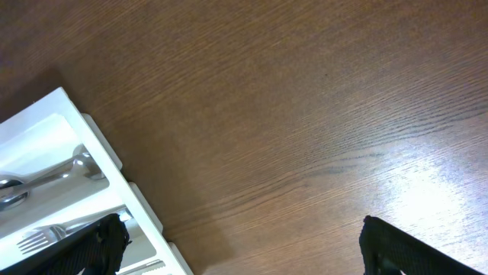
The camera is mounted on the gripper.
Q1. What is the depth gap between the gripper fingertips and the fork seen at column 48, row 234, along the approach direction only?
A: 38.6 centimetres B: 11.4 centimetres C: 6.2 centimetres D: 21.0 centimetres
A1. D

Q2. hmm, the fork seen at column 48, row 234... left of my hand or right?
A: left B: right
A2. A

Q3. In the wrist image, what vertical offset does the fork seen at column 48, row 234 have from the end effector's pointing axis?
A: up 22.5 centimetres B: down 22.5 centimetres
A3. B

